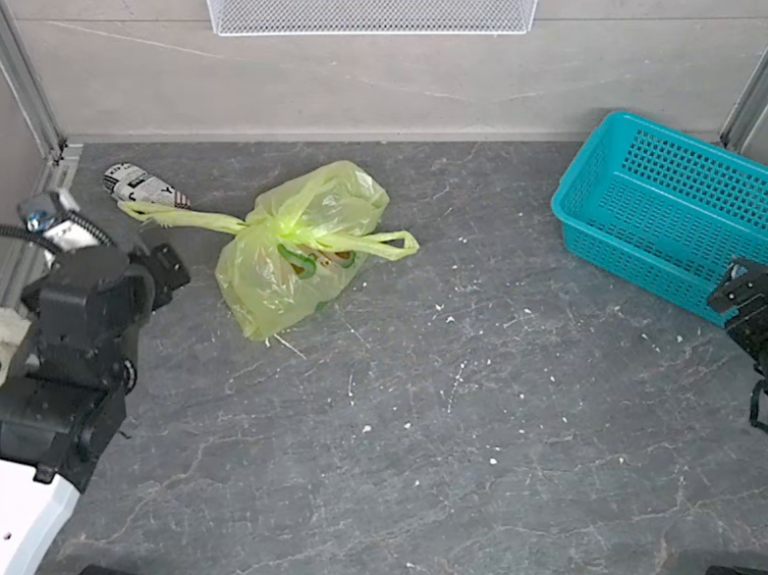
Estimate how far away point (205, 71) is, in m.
1.156
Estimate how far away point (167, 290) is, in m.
0.664
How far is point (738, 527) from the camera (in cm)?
83.8
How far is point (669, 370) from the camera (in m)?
0.964
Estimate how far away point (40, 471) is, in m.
0.475
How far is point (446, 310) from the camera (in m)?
1.018
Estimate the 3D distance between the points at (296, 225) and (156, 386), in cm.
28.2
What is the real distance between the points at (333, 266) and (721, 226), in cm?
62.1
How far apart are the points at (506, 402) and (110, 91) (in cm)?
79.1
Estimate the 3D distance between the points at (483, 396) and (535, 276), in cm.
21.2
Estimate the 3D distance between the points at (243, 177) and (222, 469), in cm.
48.4
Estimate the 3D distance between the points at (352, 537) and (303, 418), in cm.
15.5
